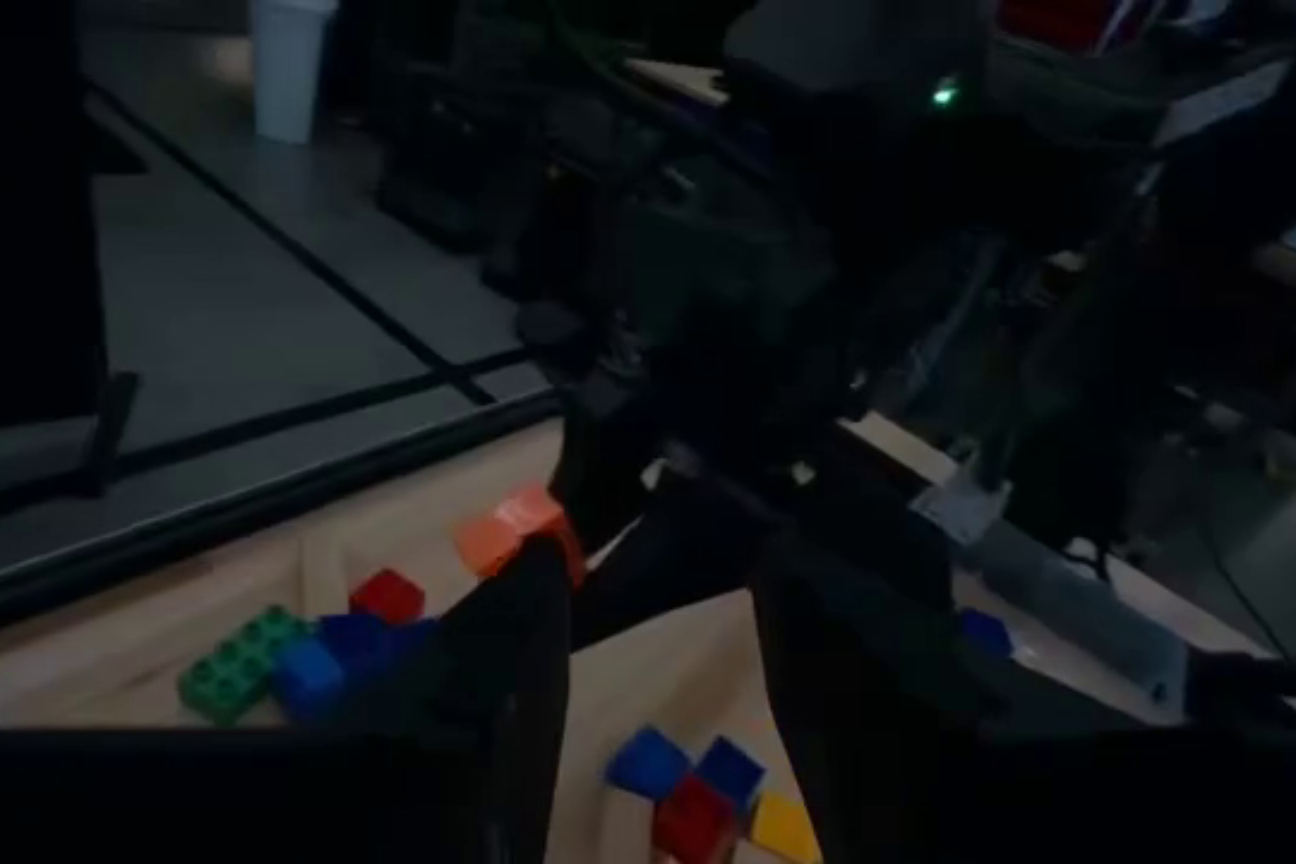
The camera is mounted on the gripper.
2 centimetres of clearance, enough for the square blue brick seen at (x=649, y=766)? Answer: no
